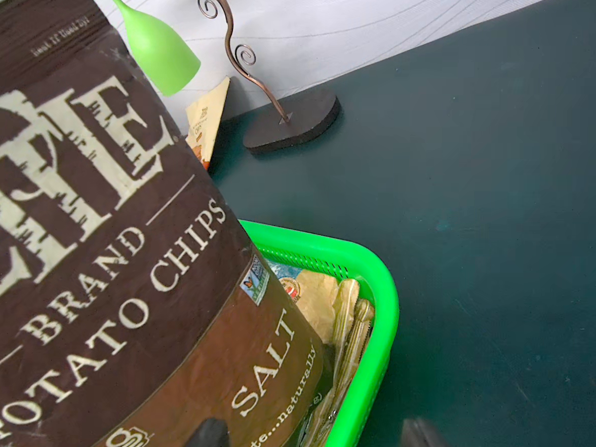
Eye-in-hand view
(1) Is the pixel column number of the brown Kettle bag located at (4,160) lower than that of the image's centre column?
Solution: Yes.
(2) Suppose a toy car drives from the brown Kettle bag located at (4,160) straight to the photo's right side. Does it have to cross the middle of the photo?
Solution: Yes.
